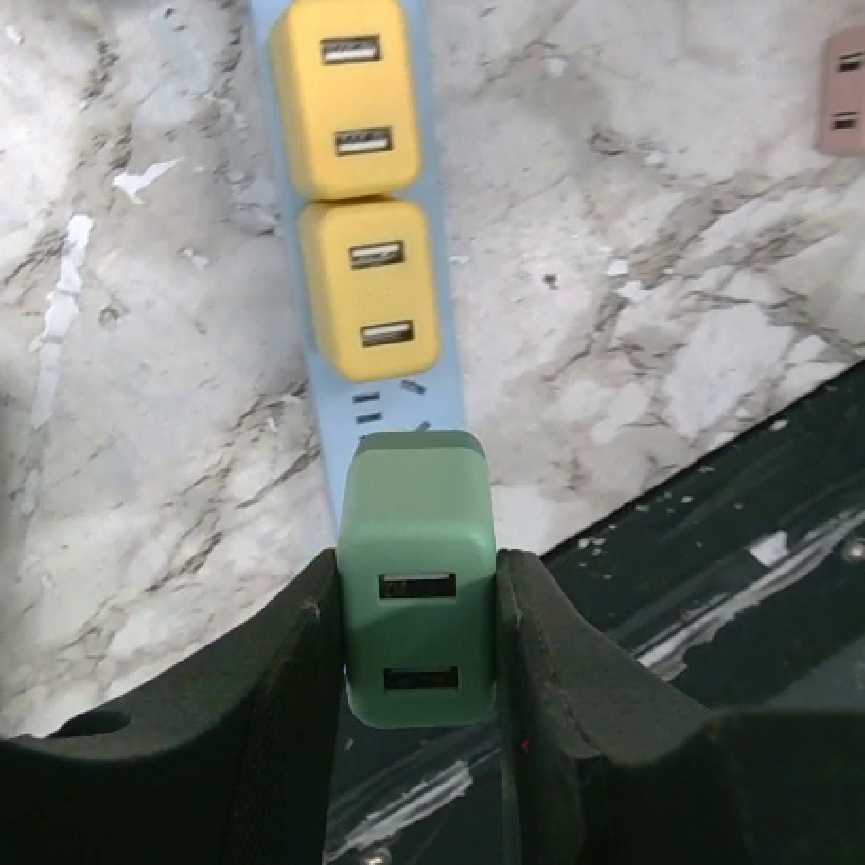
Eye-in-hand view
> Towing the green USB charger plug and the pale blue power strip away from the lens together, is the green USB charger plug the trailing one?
Yes
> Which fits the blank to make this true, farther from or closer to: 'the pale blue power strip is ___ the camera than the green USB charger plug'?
Farther from
